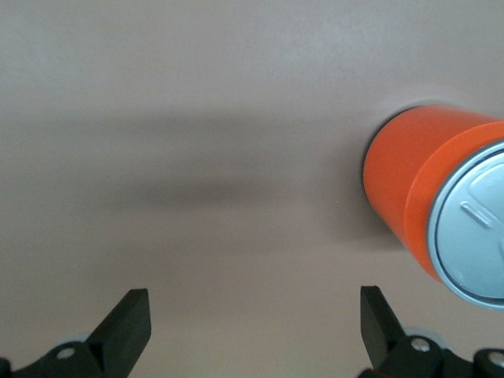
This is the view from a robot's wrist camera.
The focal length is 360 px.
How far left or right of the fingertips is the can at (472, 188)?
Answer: 17.9cm to the right
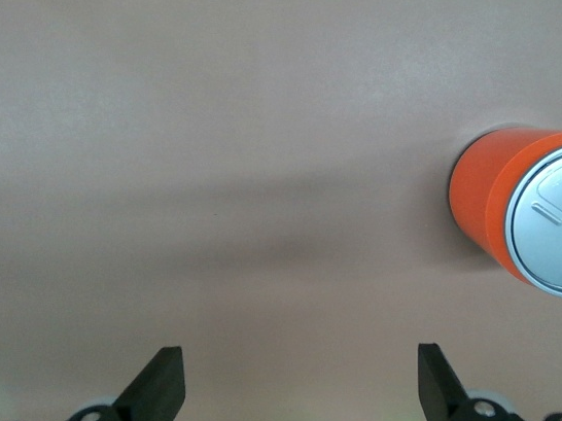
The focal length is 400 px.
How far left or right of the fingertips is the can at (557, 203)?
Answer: 24.5cm to the right
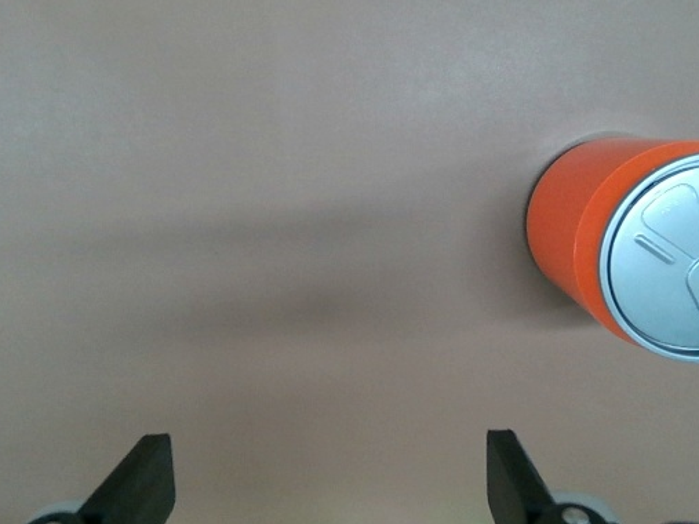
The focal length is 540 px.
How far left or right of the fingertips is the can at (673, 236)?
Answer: 24.8cm to the right
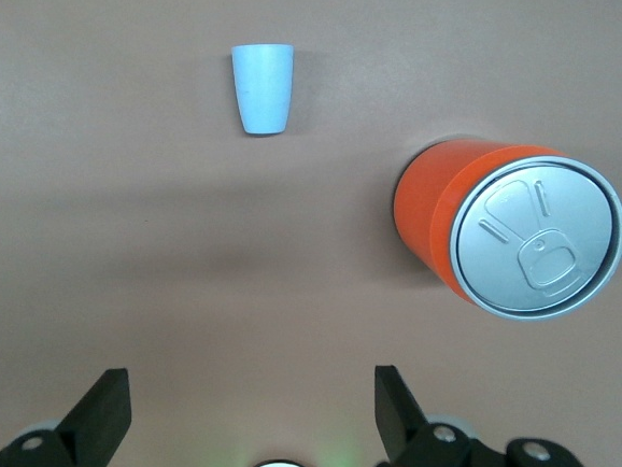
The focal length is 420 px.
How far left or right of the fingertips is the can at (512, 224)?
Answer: 23.7cm to the right
